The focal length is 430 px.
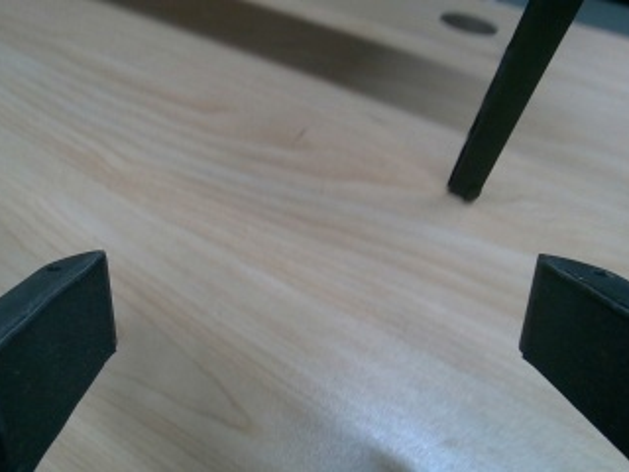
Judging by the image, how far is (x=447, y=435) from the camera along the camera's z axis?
11.1 cm

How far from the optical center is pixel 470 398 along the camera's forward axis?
118 mm

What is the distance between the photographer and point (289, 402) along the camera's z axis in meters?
0.108

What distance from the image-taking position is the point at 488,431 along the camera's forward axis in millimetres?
114

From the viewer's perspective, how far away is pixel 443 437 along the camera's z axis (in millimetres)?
111
